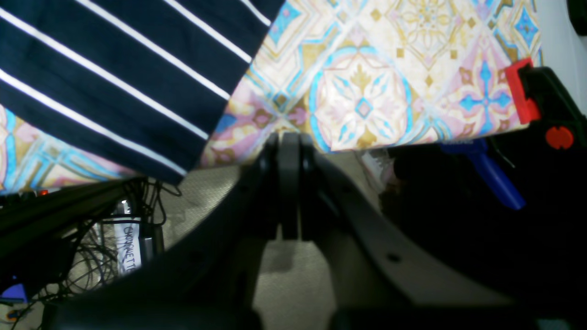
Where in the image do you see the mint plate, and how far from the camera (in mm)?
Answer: This image doesn't seem to have a mint plate in it.
Is the camera closer to the spot at (213,55) than to the tablecloth at pixel (366,92)?
Answer: Yes
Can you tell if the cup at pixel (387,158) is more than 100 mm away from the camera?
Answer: I'd need a view that shows the cup, and this one doesn't.
How far is the spot at (164,177) from where the picture was taken? Reply in plain English.
Answer: It's 141 mm away.
